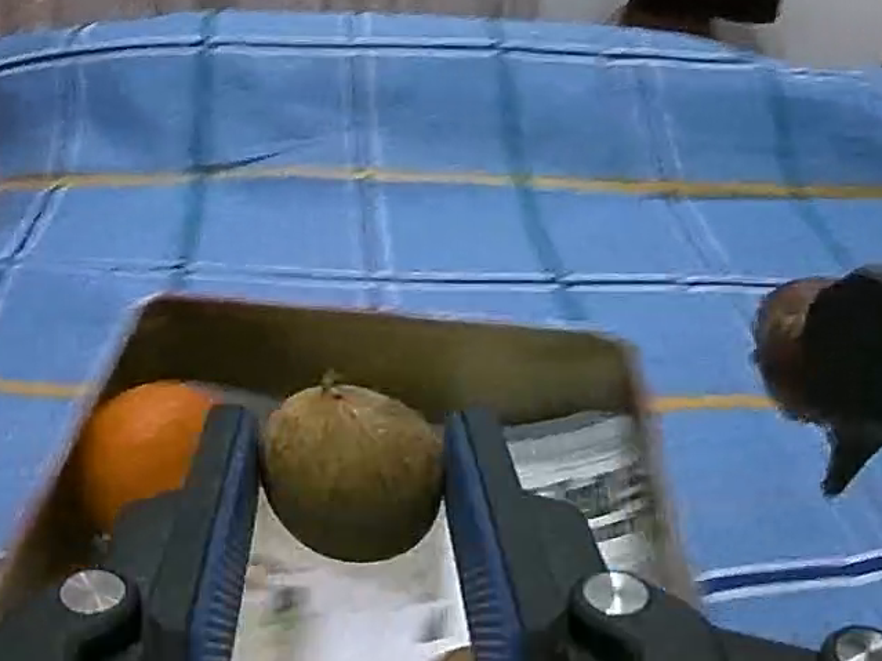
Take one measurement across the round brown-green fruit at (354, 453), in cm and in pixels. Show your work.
True span ≈ 2.6 cm
Edges: (321, 555), (376, 390)
Span in pixels = √((376 - 321)² + (555 - 390)²) = 174 px
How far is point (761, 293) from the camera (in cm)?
33.6
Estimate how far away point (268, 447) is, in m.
0.120
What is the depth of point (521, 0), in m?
2.537
